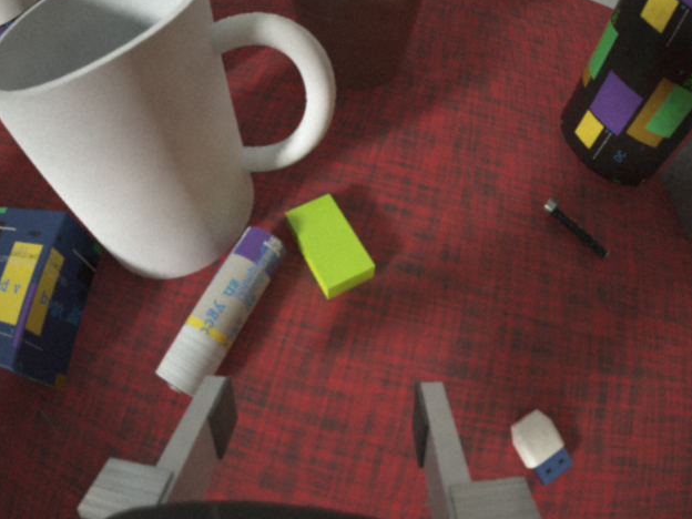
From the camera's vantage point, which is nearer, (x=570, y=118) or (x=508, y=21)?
(x=570, y=118)

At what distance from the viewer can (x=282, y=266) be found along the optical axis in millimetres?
165

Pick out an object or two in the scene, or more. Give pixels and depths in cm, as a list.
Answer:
- plug [540,446]: 12.6 cm
- battery [222,311]: 13.8 cm
- box [24,288]: 12.1 cm
- bolt [575,229]: 16.9 cm
- block [329,245]: 15.8 cm
- can [659,64]: 12.4 cm

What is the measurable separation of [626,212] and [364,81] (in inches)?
6.17

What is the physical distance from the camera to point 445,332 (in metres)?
0.154

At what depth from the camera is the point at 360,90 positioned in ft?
0.701

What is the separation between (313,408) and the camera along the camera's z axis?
5.53 inches

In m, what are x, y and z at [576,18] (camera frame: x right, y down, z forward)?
(0.196, -0.207, 0.275)

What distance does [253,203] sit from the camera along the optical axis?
7.03 inches

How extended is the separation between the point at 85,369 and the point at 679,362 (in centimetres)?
26.1

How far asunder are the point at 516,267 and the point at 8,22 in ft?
1.016

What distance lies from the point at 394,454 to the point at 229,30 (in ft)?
0.476

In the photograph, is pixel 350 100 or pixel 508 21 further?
pixel 508 21

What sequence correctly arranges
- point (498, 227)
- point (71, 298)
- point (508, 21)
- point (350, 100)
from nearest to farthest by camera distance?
point (71, 298)
point (498, 227)
point (350, 100)
point (508, 21)

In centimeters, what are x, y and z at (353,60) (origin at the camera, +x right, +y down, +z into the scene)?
(0.3, -10.0, 19.2)

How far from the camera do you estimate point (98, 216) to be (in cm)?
11.9

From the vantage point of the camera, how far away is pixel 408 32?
0.623 feet

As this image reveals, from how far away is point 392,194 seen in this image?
18.2 centimetres
